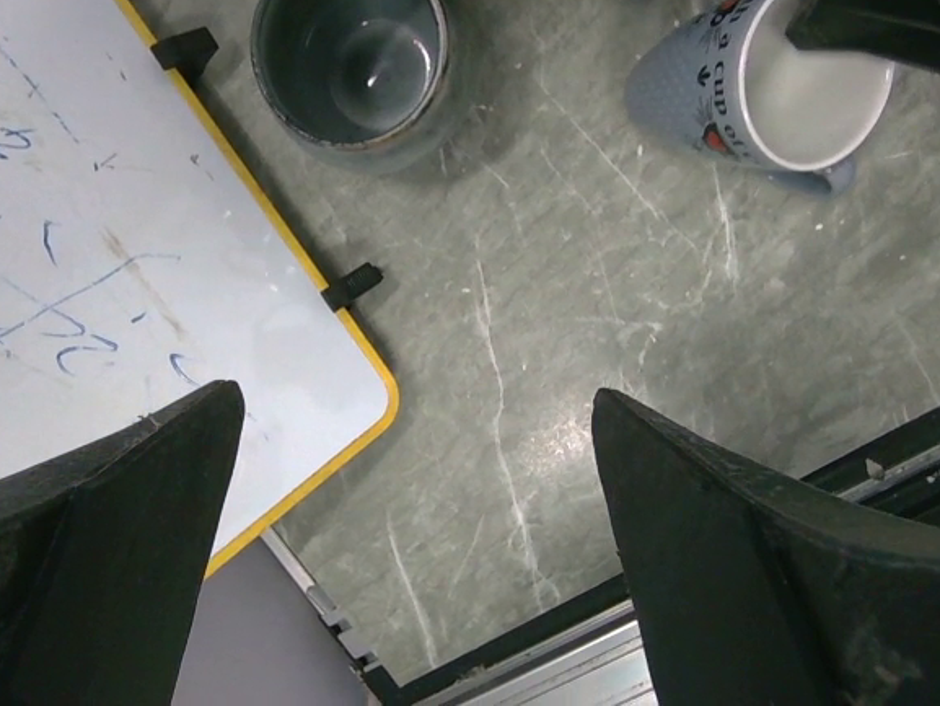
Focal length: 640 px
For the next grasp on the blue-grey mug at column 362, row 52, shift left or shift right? left
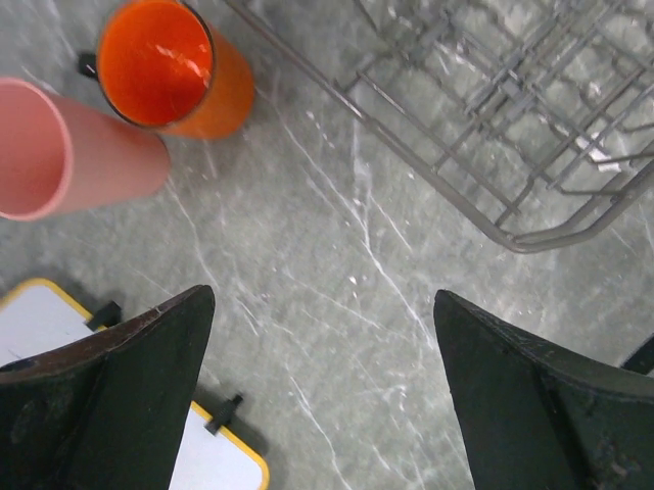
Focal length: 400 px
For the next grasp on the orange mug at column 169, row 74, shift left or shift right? left
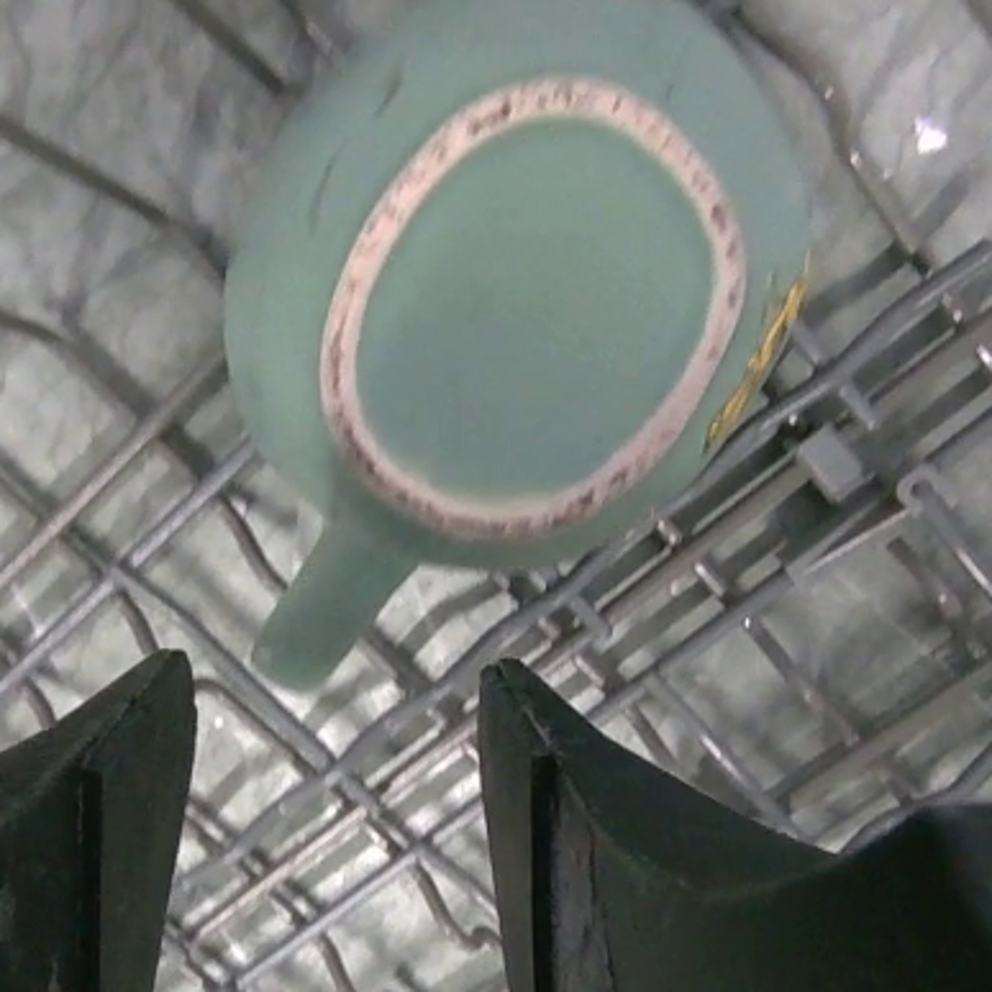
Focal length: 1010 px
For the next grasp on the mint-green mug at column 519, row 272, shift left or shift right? right
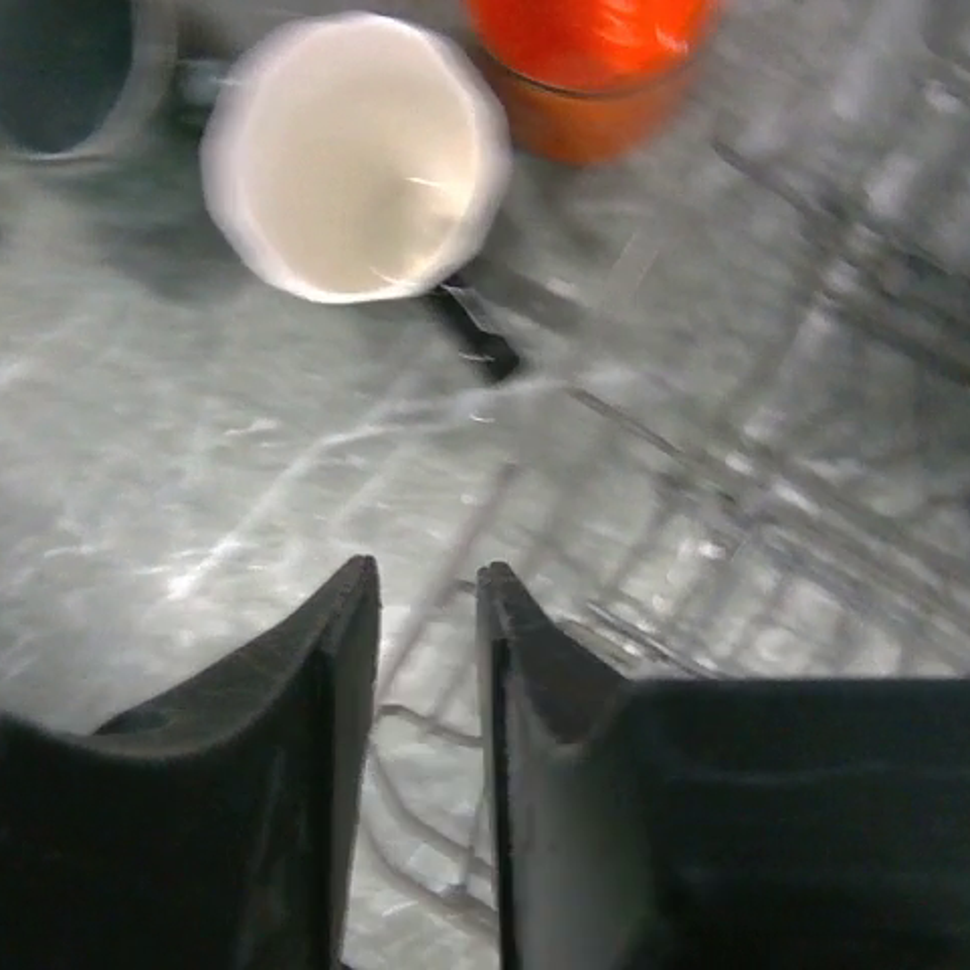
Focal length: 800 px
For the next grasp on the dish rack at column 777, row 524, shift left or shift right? right
